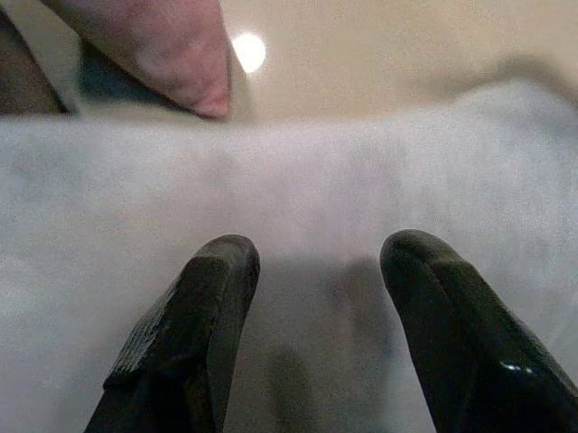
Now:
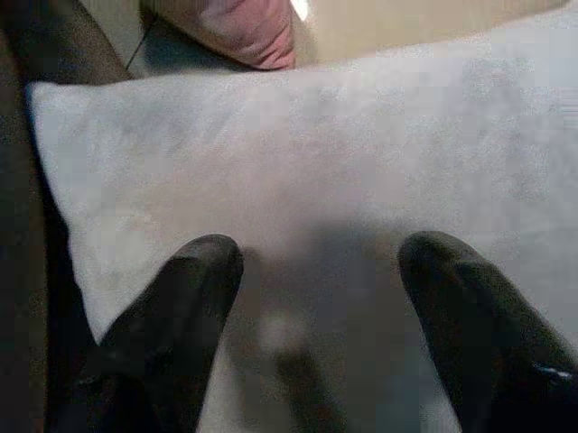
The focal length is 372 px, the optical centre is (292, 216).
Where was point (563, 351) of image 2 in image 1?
on the gripper
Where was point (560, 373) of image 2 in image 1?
on the gripper
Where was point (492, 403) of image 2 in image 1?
on the gripper
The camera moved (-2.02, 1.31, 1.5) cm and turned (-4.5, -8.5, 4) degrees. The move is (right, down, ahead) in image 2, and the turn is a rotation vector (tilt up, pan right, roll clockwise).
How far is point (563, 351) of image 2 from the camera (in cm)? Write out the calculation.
In image 1: it moves with the camera, so can't triangulate
Depth ~ 6.0 cm
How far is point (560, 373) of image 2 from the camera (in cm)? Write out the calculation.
In image 1: it moves with the camera, so can't triangulate
Depth ~ 5.7 cm
